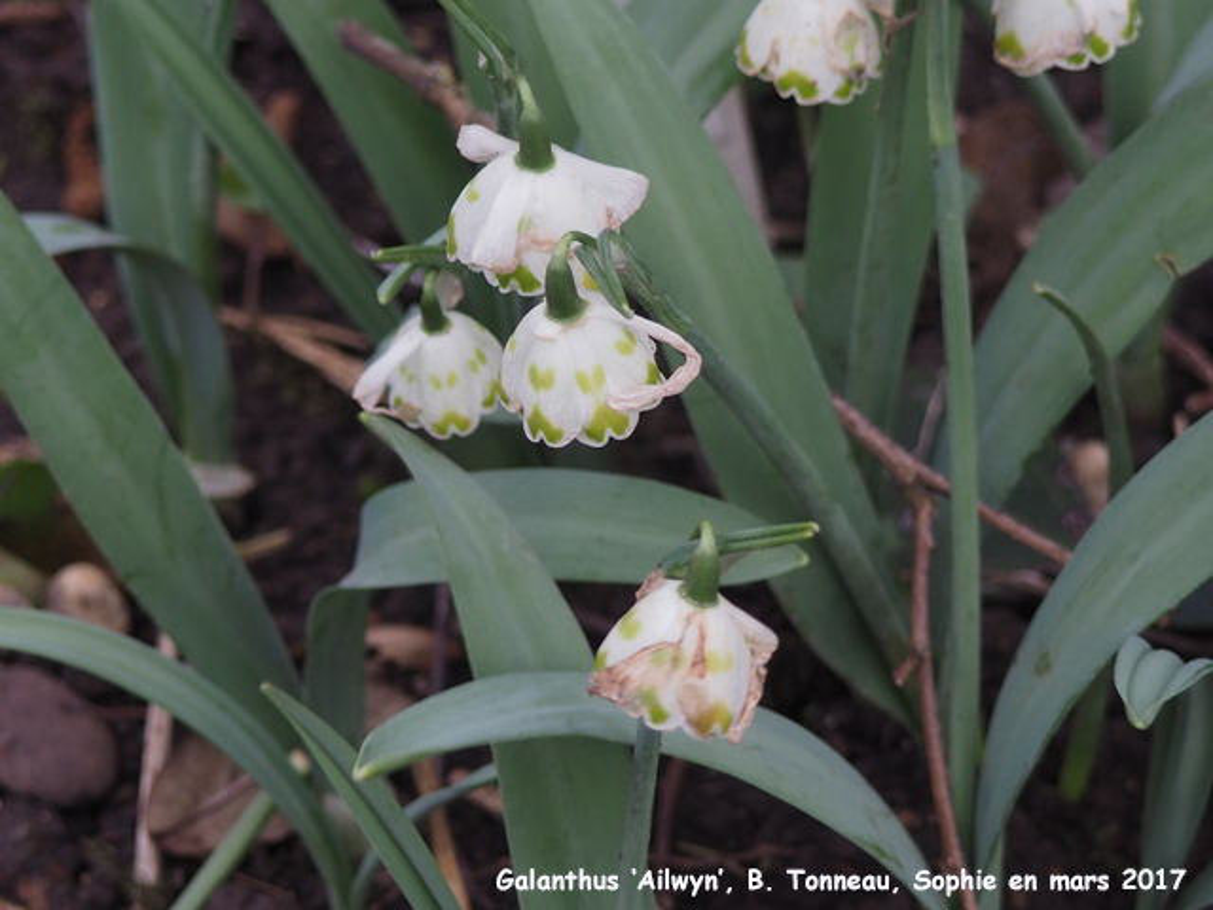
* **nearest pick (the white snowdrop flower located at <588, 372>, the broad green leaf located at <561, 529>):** the white snowdrop flower
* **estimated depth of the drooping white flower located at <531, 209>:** 21.0 cm
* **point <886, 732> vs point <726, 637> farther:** point <886, 732>
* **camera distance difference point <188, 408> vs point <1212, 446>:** 12.4 cm
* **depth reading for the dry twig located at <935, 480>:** 28.3 cm
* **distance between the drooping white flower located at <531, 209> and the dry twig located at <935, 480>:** 10.0 cm
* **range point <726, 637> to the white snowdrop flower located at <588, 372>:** 3.5 cm
